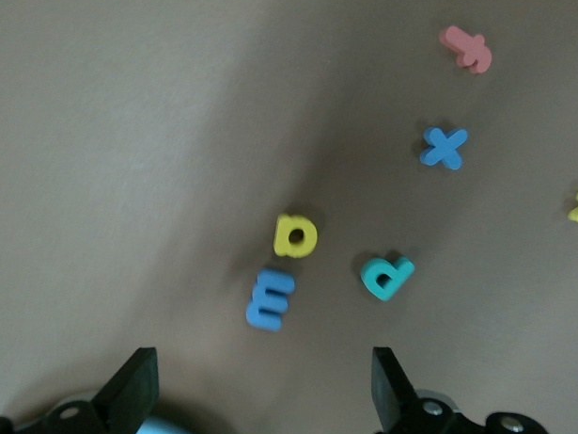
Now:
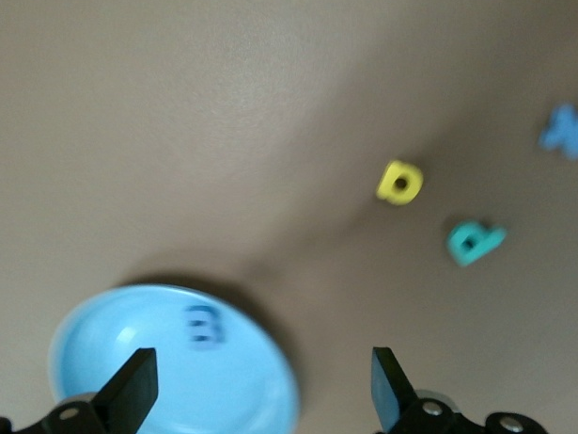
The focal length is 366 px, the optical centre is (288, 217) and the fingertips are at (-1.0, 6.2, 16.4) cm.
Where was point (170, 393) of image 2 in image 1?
out of view
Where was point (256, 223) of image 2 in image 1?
[150, 314]
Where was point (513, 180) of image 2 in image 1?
[407, 207]
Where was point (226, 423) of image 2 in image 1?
out of view
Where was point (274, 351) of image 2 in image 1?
out of view
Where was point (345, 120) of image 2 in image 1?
[219, 183]
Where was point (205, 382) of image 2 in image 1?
out of view
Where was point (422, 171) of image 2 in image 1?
[313, 221]
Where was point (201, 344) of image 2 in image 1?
out of view
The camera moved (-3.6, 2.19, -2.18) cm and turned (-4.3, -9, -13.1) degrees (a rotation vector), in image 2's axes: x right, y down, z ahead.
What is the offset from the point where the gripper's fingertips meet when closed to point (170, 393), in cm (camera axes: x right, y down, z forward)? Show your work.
Match in image 1: out of view, so can't triangulate
Estimated depth ≈ 31.3 cm
Right of the camera ≈ -10.2 cm
Down from the camera ≈ 15.2 cm
Offset = (right, down, depth) - fingertips = (-10.2, 15.2, 31.3) - (-1.0, 6.2, 16.4) = (-9.2, 9.0, 14.9) cm
Is that point where the fingertips would close? no
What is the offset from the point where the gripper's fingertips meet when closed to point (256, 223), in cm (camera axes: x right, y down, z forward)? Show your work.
Match in image 1: (150, 314)
Lens distortion: small
With the camera's turn undone = (150, 314) rotated by (4.3, 9, 13.1) degrees = (199, 256)
Shift in x = 199 - 256 = -57 px
Pixels from centre = 199 - 288 = -89 px
Depth = (focal length * move right - pixels from centre * move ahead) / shift = (366 * (-3.6) - (-89) * (-2.18)) / (-57) = (-1317.6 - 194.02) / (-57) = -1511.62 / (-57) = 26.5 cm
Right of the camera = (x - centre x) * depth / focal length = (256 - 288) * 26.5 / 366 = -2.3 cm
Down from the camera = (y - centre y) * depth / focal length = (223 - 217) * 26.5 / 366 = 0.4 cm
Offset = (right, down, depth) - fingertips = (-2.3, 0.4, 26.5) - (-1.0, 6.2, 16.4) = (-1.3, -5.8, 10.1) cm
Is that point where the fingertips would close? no
